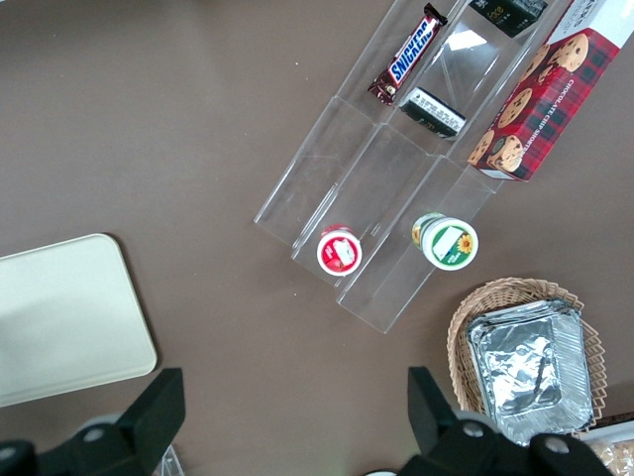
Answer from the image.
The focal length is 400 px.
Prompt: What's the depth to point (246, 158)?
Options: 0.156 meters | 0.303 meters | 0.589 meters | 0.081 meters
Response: 0.589 meters

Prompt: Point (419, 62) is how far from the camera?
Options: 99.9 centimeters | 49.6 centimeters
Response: 49.6 centimeters

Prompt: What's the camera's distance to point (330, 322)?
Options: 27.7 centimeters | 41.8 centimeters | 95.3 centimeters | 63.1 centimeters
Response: 63.1 centimeters

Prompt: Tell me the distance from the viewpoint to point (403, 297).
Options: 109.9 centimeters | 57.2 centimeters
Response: 57.2 centimeters

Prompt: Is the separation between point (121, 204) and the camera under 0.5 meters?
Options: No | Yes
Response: No

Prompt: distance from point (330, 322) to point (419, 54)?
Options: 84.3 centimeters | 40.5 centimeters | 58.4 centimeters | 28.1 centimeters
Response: 40.5 centimeters

